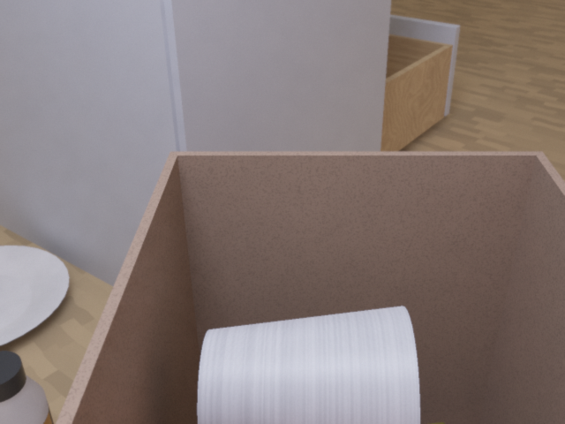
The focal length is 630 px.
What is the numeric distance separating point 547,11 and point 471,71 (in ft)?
1.629

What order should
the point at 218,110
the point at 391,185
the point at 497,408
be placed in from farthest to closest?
the point at 218,110
the point at 497,408
the point at 391,185

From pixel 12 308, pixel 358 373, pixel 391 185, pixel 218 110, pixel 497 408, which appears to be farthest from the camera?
pixel 12 308

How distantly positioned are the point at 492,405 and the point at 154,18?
33.4 centimetres

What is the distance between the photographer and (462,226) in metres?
0.359

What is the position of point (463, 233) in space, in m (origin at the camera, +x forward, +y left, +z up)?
(0.361, -0.103, -0.012)

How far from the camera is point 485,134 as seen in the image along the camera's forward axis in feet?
2.914

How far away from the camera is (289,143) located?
56.1 centimetres

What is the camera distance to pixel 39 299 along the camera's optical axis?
0.574 m

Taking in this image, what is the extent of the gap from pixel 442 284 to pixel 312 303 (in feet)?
0.259

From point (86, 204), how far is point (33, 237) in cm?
13.3

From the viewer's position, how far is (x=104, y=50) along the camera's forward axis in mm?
459

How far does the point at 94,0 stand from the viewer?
44.2cm

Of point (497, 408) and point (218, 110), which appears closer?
point (497, 408)

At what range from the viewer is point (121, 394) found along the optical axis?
0.780 ft

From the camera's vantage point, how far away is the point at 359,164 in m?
0.341

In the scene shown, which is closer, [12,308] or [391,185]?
[391,185]

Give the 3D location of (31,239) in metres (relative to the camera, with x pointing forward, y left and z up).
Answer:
(0.669, 0.265, -0.029)

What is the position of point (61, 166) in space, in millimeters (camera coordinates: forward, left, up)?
(567, 198, 41)

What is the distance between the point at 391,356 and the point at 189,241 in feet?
0.505

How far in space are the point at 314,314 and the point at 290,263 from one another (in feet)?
0.135

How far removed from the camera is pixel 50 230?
63.3 centimetres

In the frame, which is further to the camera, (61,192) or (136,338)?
(61,192)
